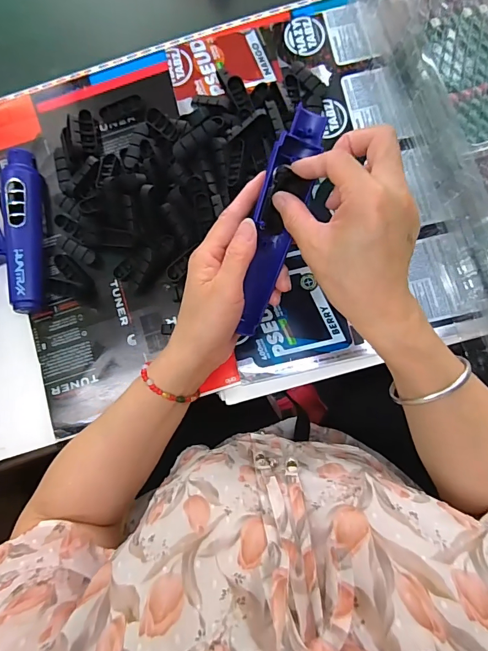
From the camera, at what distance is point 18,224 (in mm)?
403

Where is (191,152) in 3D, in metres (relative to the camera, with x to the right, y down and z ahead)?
(-0.051, -0.166, 0.384)

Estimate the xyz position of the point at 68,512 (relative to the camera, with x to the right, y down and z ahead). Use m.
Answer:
(-0.143, 0.153, 0.315)

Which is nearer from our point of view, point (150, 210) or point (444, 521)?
point (444, 521)

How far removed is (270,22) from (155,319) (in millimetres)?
345

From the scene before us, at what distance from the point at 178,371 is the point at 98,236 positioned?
18.9 cm

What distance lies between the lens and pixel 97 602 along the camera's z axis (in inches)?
9.03

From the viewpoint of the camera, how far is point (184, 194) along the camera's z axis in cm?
37.5

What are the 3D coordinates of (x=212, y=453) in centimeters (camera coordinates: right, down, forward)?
(-2.7, 10.8, 32.6)

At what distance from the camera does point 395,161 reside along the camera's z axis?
26.3 cm

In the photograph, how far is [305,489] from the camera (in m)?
0.270

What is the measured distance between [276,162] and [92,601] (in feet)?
1.042

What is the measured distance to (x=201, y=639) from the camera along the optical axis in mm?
193

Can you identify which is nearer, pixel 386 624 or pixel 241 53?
pixel 386 624

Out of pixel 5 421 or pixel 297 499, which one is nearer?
pixel 297 499

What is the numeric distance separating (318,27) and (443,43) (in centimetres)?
13.3

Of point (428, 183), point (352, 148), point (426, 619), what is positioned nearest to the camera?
point (426, 619)

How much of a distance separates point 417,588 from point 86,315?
0.361m

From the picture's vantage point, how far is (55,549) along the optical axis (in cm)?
28.7

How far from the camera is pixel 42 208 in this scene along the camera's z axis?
0.432 metres

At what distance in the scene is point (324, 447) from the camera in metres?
0.376

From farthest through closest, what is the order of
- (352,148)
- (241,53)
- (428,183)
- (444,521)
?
(241,53) → (428,183) → (352,148) → (444,521)

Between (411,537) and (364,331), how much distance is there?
0.130 metres
